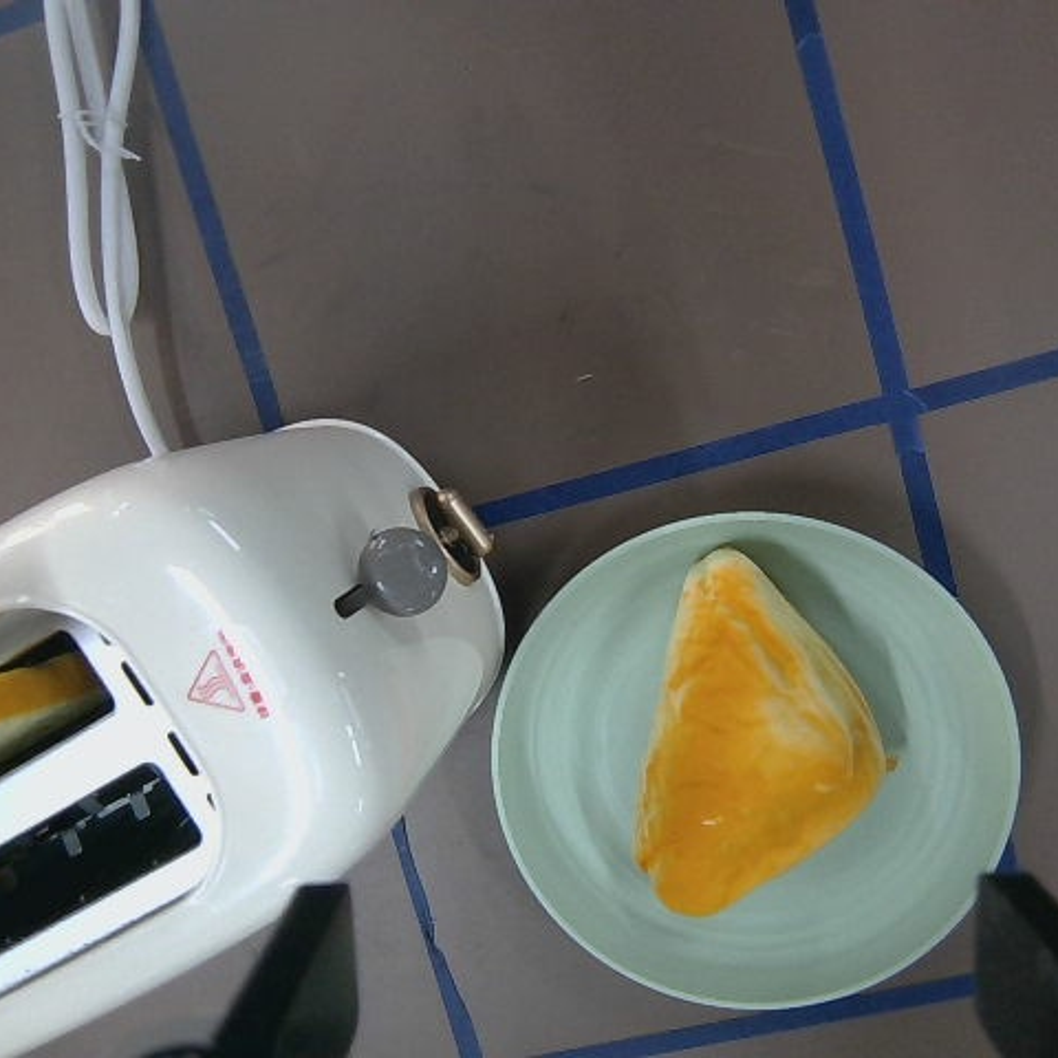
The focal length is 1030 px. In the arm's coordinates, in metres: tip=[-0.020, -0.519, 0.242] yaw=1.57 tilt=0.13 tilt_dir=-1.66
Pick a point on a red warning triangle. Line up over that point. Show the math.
Red warning triangle: at (212, 688)
Going straight down, the gripper lands at: (690, 630)
Offset right in the image ≈ -0.116 m
Offset up in the image ≈ 0.010 m (as if seen from straight overhead; perspective puts the point's pixel below the landing spot)
Image right, in the arm's axes = (cos(yaw), sin(yaw)) = (cos(1.57), sin(1.57)) = (0.001, 1.000)
Image up, in the arm's axes = (-sin(yaw), cos(yaw)) = (-1.000, 0.001)
Move = offset right · image right + offset up · image up = -0.116 · (0.001, 1.000) + 0.010 · (-1.000, 0.001) = (-0.010, -0.116) m
Goal = tip + move = (-0.020, -0.519) + (-0.010, -0.116) = (-0.030, -0.635) m
Length of the move = √((-0.010)² + (-0.116)²) = 0.116 m
Already lined up (within 0.02 m)? 0.116 ≥ 0.02, so no
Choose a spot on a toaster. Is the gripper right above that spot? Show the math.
Toaster: at (276, 600)
Going straight down, the gripper lands at: (690, 630)
Offset right in the image ≈ -0.100 m
Offset up in the image ≈ 0.032 m
Image right, in the arm's axes = (cos(yaw), sin(yaw)) = (cos(1.57), sin(1.57)) = (0.001, 1.000)
Image up, in the arm's axes = (-sin(yaw), cos(yaw)) = (-1.000, 0.001)
Move = offset right · image right + offset up · image up = -0.100 · (0.001, 1.000) + 0.032 · (-1.000, 0.001) = (-0.032, -0.100) m
Goal = tip + move = (-0.020, -0.519) + (-0.032, -0.100) = (-0.052, -0.619) m
Length of the move = √((-0.032)² + (-0.100)²) = 0.105 m
Lined up (within 0.02 m)? 0.105 ≥ 0.02, so no
